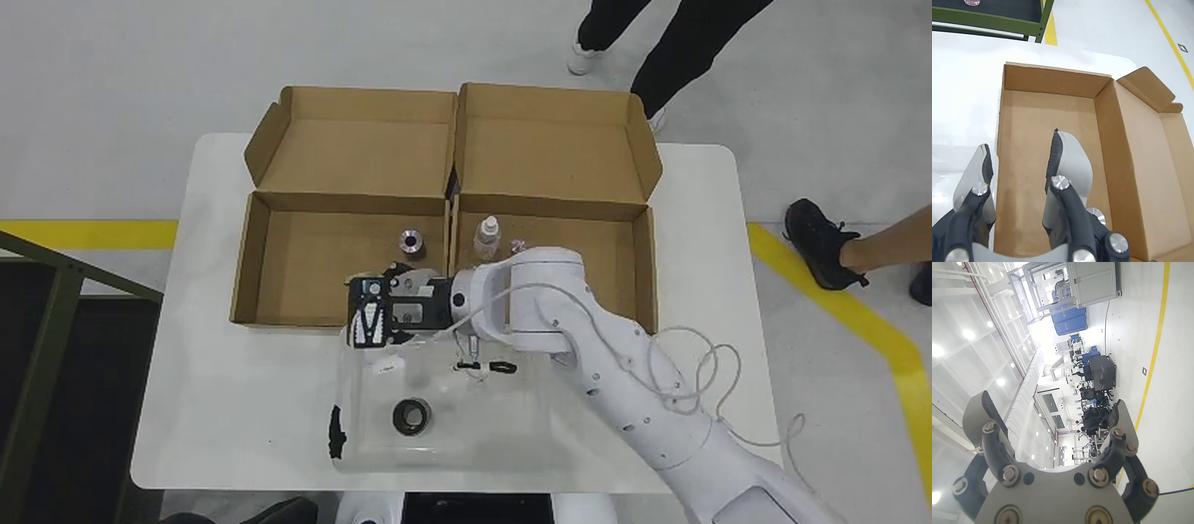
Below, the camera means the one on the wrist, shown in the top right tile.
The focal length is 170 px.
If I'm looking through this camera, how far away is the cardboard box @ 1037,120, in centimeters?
The camera is 34.2 cm from the cardboard box @ 1037,120.
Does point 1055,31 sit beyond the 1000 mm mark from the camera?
yes
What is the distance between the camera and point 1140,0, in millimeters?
The depth is 2300 mm.
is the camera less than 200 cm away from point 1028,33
yes
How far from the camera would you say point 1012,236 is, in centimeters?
I'd say 24.0 cm.
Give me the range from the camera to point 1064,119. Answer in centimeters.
I'd estimate 36.3 cm.
